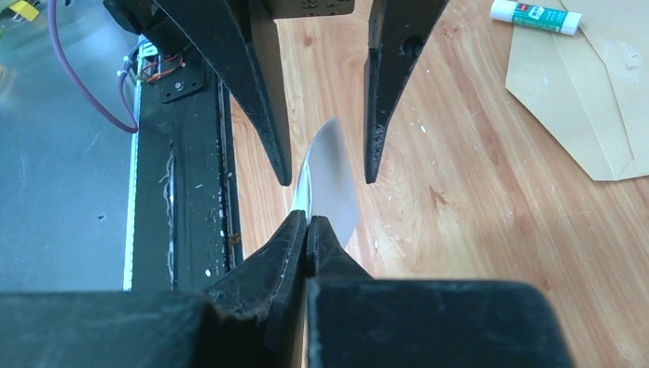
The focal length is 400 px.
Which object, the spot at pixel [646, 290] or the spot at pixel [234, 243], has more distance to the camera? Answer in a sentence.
Of the two, the spot at pixel [646, 290] and the spot at pixel [234, 243], the farther is the spot at pixel [234, 243].
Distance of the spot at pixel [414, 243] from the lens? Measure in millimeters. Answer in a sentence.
By my estimate, the spot at pixel [414, 243] is 361 mm from the camera.
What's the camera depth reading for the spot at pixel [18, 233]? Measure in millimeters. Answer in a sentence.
In camera coordinates, the spot at pixel [18, 233] has a depth of 541 mm.
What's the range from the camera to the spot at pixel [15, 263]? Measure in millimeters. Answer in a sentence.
By my estimate, the spot at pixel [15, 263] is 519 mm from the camera.
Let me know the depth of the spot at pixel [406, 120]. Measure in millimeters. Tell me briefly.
The spot at pixel [406, 120] sits 411 mm from the camera.
